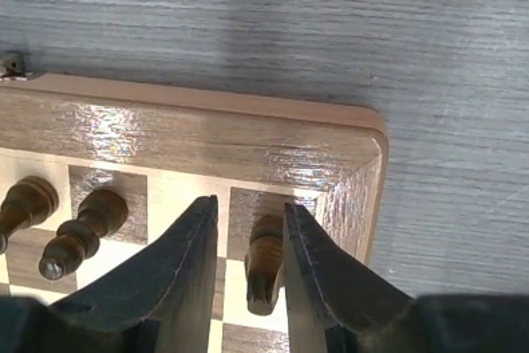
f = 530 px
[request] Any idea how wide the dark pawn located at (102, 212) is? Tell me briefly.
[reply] I'd put it at 1.4 cm.
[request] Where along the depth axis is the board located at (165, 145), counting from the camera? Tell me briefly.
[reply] Around 18.3 cm.
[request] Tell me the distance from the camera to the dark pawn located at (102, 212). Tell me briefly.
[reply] Depth: 18.4 cm.
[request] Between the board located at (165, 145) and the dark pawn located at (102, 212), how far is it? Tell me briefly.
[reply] Around 3.2 cm.
